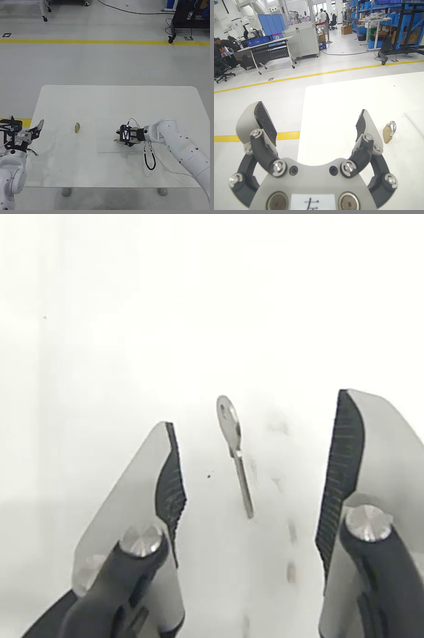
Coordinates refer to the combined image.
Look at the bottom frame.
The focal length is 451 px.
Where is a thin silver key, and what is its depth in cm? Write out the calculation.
Pixel: (233, 454)
Opposite edges: (221, 395), (253, 512)
Size in pixels = √((253 − 221)² + (512 − 395)²) = 121 px
Actual size ≈ 4.1 cm
Distance = focal length × actual size ÷ size in pixels = 451 × 4.1 ÷ 121 = 15.3 cm
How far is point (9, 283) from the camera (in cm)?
16.0
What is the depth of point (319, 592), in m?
0.146
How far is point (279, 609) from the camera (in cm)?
14.4
